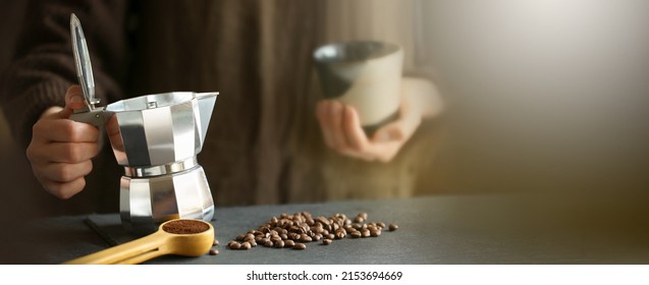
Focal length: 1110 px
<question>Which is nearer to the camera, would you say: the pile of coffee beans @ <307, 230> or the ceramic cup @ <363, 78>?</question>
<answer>the pile of coffee beans</answer>
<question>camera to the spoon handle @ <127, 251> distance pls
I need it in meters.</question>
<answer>approximately 0.947 meters</answer>
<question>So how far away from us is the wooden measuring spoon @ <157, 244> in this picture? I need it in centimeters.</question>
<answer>approximately 96.6 centimeters</answer>
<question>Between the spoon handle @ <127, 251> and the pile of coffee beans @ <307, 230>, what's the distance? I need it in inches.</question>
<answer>approximately 7.0 inches</answer>
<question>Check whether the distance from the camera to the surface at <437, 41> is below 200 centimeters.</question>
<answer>yep</answer>
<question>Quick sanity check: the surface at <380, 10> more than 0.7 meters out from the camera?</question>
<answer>yep</answer>
